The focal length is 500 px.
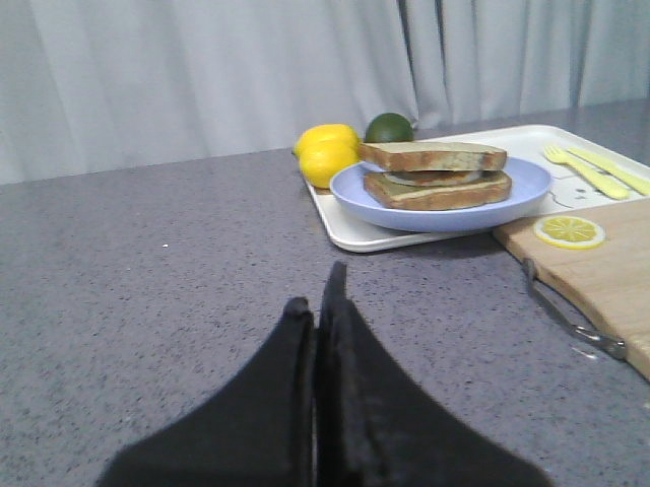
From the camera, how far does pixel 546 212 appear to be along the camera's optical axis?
0.518 metres

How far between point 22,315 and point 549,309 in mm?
431

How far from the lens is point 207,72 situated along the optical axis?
71.7 cm

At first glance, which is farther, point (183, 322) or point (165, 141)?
point (165, 141)

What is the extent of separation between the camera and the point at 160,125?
0.737 m

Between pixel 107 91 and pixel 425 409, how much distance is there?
0.735 m

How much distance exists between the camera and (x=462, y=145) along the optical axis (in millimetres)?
543

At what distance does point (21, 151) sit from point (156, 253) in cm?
35.4

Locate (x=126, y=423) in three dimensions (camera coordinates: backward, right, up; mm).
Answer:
(-314, -125, -127)

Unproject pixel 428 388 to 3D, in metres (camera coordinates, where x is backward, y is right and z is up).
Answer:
(-0.319, 0.065, -0.107)

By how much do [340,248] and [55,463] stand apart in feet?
0.941

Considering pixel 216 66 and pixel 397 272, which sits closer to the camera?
pixel 397 272

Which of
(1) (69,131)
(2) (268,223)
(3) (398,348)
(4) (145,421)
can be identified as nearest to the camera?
(4) (145,421)

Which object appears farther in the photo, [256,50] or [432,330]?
[256,50]

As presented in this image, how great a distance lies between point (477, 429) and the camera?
0.288 m

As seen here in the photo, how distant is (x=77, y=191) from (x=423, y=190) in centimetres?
47.7

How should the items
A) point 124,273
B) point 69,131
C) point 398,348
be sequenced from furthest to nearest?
point 69,131 → point 124,273 → point 398,348

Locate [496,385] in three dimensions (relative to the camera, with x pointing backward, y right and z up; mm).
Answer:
(-317, 108, -104)

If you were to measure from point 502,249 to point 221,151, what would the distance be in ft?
1.541

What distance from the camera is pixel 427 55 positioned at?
76.4 cm

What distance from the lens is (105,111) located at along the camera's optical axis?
71.1 centimetres

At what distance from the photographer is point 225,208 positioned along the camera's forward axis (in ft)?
1.966

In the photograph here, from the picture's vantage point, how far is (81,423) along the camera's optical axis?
317 mm
